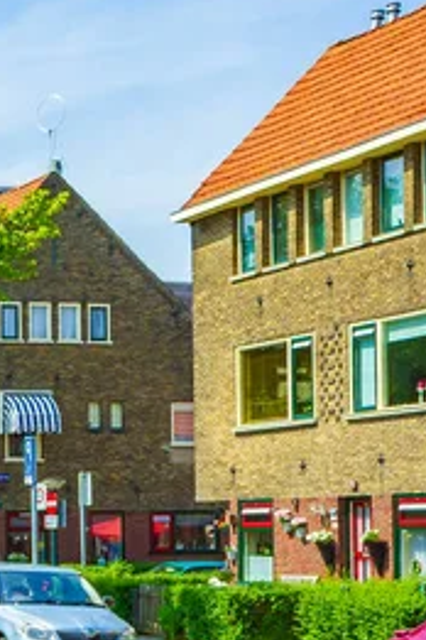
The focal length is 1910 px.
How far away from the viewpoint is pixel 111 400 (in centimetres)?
5616

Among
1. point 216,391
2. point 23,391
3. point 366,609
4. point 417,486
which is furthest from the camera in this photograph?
point 23,391

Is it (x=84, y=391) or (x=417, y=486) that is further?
(x=84, y=391)

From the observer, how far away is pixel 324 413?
109 ft

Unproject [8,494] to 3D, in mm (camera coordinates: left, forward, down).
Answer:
(5721, 53057, 4849)

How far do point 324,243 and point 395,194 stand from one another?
2.41 meters

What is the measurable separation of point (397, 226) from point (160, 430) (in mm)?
26192

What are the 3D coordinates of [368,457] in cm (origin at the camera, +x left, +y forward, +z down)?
(-260, 3189, 229)

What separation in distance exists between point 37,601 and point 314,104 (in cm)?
1449

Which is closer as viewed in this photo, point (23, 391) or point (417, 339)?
point (417, 339)

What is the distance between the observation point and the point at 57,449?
5475 centimetres

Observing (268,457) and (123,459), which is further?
(123,459)

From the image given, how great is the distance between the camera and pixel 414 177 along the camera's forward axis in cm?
3083

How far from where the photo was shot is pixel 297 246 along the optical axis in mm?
34348

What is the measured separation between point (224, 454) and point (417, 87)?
28.4 feet

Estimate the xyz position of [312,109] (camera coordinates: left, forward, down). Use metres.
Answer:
(-1.80, 35.26, -3.82)

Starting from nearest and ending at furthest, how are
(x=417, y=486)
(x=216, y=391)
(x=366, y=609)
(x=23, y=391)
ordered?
1. (x=366, y=609)
2. (x=417, y=486)
3. (x=216, y=391)
4. (x=23, y=391)

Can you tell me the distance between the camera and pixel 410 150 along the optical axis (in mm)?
31154

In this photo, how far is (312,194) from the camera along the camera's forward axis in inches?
1343

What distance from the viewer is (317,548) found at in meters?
33.3

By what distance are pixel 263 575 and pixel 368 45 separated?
988 cm

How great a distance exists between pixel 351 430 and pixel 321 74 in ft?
24.5

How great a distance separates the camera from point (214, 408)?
37.2m
